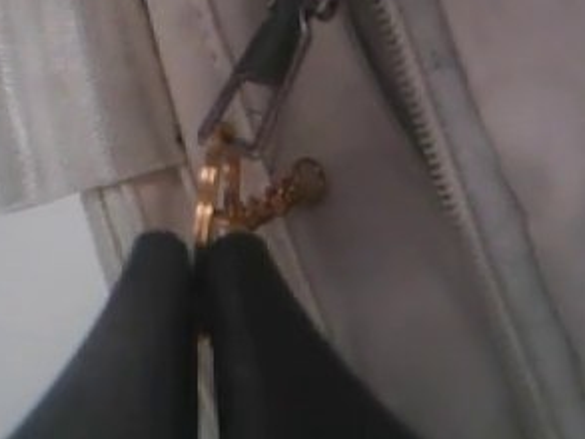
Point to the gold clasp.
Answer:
[228, 188]

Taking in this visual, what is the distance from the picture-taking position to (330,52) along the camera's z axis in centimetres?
18.2

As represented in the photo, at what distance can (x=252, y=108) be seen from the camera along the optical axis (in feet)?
0.549

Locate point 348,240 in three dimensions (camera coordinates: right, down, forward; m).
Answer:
(0.010, 0.004, 0.185)

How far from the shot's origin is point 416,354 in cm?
18.8

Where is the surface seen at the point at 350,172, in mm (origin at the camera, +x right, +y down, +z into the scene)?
(11, -9, 186)

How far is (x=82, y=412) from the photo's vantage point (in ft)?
0.272

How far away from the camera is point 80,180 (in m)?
0.160

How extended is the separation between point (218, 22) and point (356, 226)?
1.90 inches

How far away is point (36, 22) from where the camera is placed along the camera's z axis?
0.160 metres

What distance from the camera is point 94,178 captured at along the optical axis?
160mm

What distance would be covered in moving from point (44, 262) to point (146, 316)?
20.8 centimetres

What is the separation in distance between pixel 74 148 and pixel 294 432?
0.090 meters

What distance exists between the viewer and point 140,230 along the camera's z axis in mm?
163
